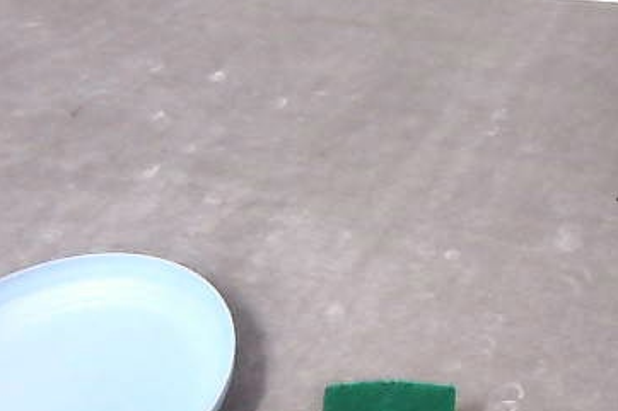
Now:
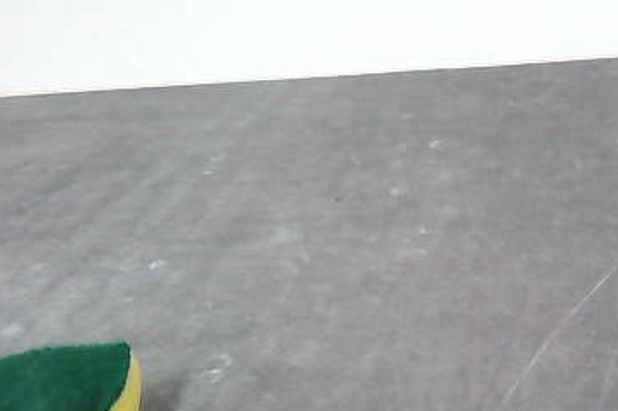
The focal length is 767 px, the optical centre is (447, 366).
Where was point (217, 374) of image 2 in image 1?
[512, 406]
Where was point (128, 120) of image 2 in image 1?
[408, 37]
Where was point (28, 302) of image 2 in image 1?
[344, 278]
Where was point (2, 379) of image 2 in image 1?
[361, 410]
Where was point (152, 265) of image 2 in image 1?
[447, 254]
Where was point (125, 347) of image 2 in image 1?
[452, 390]
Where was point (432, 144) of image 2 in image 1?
out of view
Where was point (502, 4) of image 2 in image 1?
out of view
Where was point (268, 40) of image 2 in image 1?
out of view
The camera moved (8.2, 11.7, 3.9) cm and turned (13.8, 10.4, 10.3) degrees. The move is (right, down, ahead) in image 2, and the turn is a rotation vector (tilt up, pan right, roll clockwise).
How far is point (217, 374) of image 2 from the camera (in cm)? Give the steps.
Same point in image 1: (512, 406)
Lens distortion: small
With the camera's turn undone = (512, 406) rotated by (-13.8, -10.4, -10.3) degrees = (396, 597)
Shift in y = 597 - 374 = 223 px
Pixels from centre = 597 - 366 = 231 px
Depth = (focal length · move down - pixels from centre · move ahead) / shift = (767 · 11.7 - 231 · 3.9) / 223 = (8973.9 - 900.9) / 223 = 8073 / 223 = 36.2 cm
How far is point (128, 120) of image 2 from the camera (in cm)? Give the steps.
Same point in image 1: (408, 37)
Lens distortion: small
With the camera's turn undone = (408, 37) rotated by (-13.8, -10.4, -10.3) degrees = (233, 255)
Shift in y = 255 - 120 = 135 px
Pixels from centre = 255 - 366 = -111 px
Depth = (focal length · move down - pixels from centre · move ahead) / shift = (767 · 11.7 - (-111) · 3.9) / 135 = (8973.9 - (-432.9)) / 135 = 9406.8 / 135 = 69.7 cm
